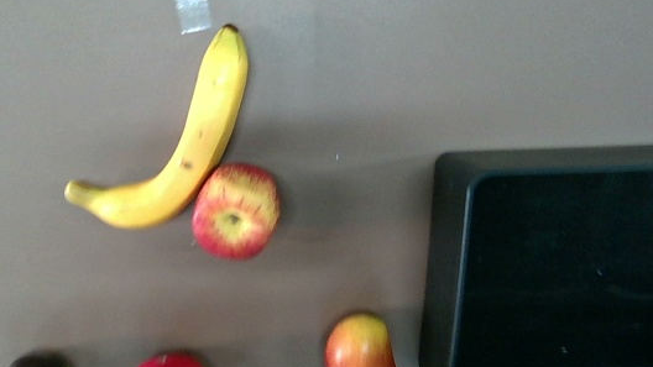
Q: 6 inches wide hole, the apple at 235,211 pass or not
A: yes
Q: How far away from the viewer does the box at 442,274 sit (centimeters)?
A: 37.2 centimeters
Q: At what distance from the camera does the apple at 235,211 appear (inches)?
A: 13.9 inches
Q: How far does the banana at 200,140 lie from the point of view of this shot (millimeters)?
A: 362 millimeters
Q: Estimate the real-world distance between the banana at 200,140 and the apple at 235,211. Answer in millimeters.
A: 61 millimeters
